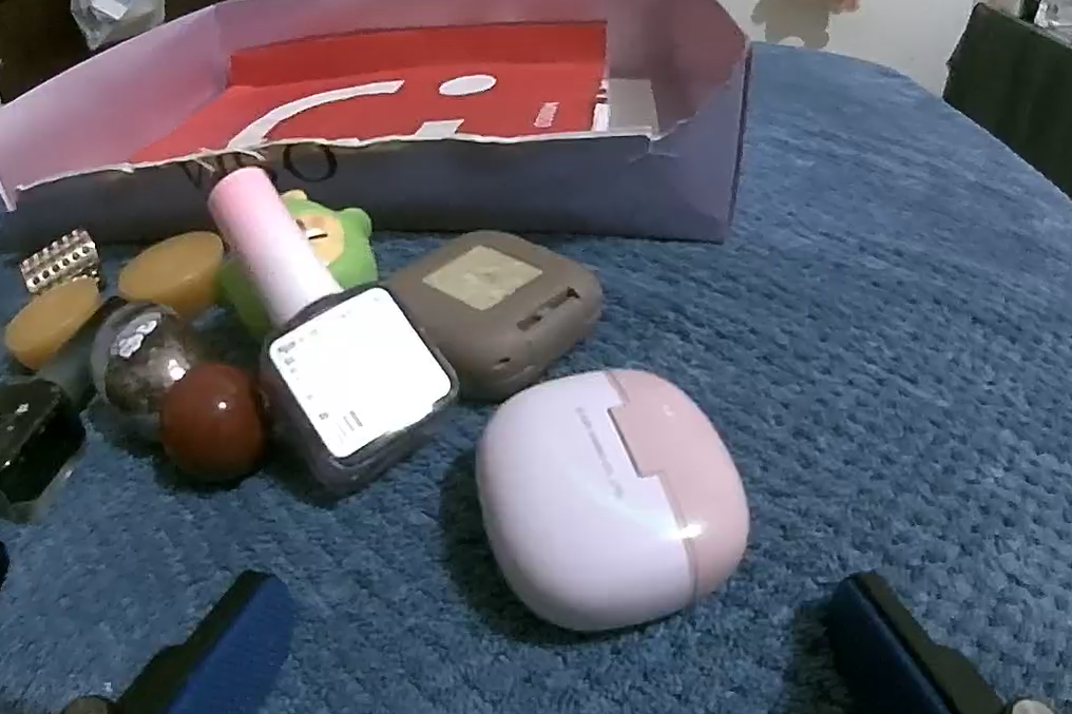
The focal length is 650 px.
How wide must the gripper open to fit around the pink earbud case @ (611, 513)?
4.5 centimeters
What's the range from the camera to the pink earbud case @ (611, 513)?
10.2 centimeters
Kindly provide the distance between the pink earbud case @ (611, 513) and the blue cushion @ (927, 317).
14.1 centimeters
